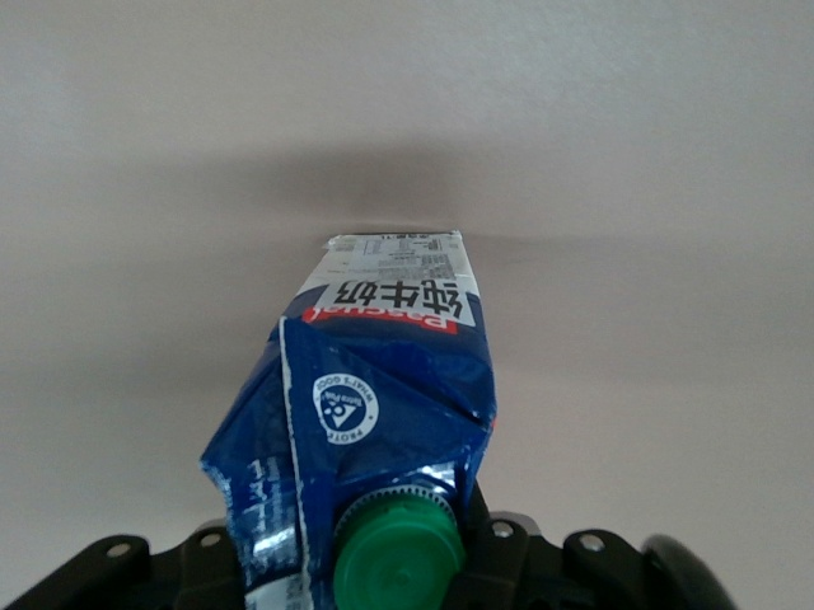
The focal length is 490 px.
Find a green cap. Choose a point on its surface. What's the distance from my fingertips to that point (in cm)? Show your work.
Where the fingertips would meet: at (377, 486), depth ~ 16.4 cm
Green cap: at (400, 549), depth ~ 10.7 cm
Forward = object depth - fingertip depth = 10.7 - 16.4 = -5.7 cm
Right of the fingertips ~ 0.9 cm
Down from the fingertips ~ -0.7 cm
Straight-line distance = sqrt(forward**2 + right**2 + down**2) = sqrt((-5.7)**2 + 0.9**2 + (-0.7)**2) = 5.8 cm
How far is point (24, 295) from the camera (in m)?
0.31
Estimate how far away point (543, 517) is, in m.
0.35
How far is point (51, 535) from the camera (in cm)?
37.9
